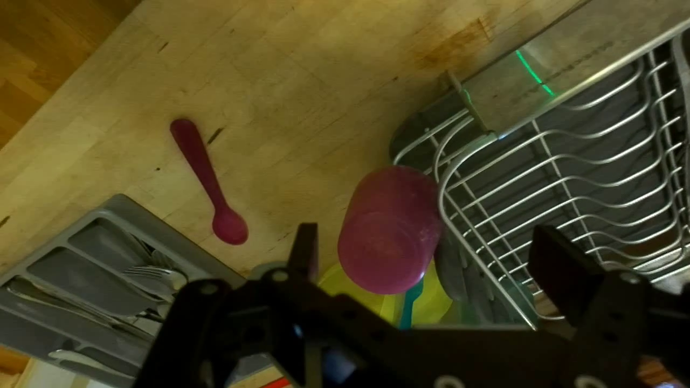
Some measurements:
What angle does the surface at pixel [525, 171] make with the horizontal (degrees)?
7

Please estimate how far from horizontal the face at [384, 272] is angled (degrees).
26

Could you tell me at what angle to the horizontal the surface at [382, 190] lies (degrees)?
77

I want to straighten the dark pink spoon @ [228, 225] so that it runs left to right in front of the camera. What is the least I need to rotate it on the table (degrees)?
79

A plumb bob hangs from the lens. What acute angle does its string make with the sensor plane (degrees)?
50

